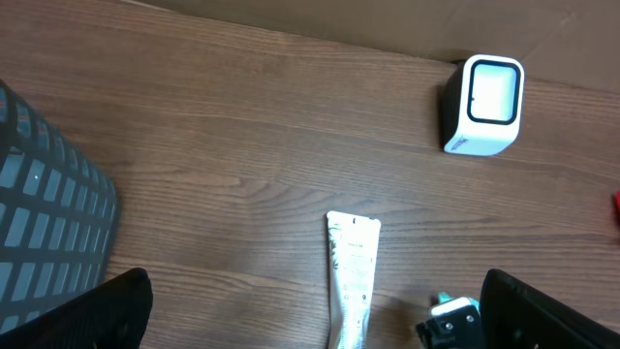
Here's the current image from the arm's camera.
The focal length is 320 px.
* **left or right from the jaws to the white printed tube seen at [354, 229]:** Right
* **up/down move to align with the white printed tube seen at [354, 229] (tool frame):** 177 millimeters down
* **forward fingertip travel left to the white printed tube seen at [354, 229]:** 276 millimeters
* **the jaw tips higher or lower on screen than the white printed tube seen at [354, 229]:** Lower
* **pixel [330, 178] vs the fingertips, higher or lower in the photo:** Higher
